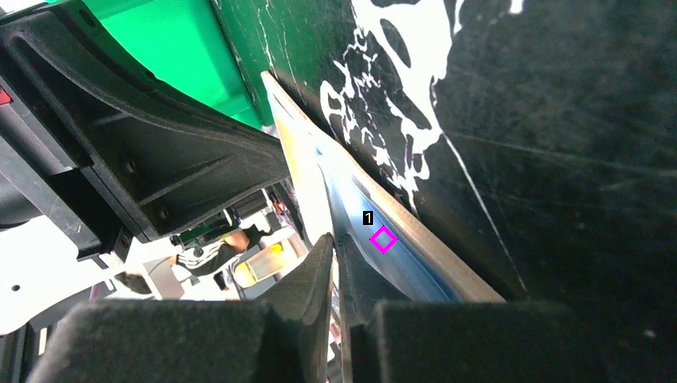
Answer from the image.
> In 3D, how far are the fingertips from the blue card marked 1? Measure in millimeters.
About 44 mm.
